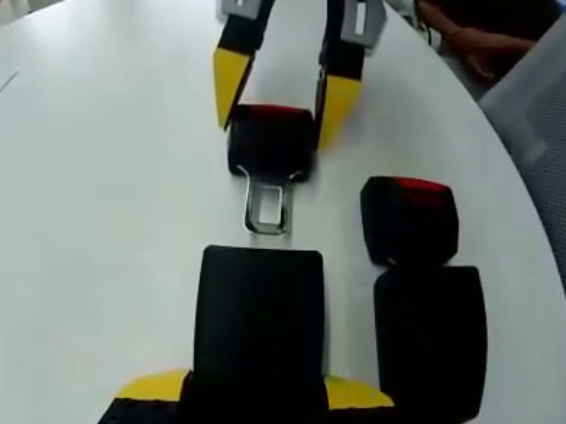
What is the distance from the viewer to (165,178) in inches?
7.06

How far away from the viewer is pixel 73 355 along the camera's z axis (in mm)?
115

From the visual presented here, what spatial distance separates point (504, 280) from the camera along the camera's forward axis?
16.3 cm

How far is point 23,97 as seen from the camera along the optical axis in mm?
230

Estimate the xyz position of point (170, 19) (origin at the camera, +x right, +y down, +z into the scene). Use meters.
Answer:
(-0.140, -0.258, 0.328)

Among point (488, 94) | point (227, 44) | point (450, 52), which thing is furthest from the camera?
point (450, 52)

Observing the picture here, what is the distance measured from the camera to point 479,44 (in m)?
0.603

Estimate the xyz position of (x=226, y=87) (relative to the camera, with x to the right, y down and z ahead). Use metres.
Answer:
(-0.032, -0.075, 0.172)

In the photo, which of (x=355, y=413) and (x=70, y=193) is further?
(x=70, y=193)

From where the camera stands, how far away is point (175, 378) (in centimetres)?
9.5

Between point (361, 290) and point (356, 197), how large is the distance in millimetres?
59

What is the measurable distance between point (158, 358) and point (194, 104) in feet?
0.597

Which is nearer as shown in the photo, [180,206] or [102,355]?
[102,355]

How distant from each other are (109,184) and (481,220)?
0.255 meters

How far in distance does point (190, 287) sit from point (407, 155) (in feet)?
0.570

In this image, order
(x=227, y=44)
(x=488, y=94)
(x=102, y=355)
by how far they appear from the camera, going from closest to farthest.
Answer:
(x=102, y=355), (x=227, y=44), (x=488, y=94)

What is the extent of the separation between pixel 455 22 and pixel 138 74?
0.905m

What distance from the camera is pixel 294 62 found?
0.885 feet

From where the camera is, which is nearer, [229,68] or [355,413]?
[355,413]

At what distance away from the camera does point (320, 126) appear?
0.614ft

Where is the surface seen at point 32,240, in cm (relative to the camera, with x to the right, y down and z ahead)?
(-15.7, 1.6, 14.5)

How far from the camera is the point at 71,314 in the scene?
12.6 cm

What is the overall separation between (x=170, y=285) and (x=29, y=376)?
3.90 inches
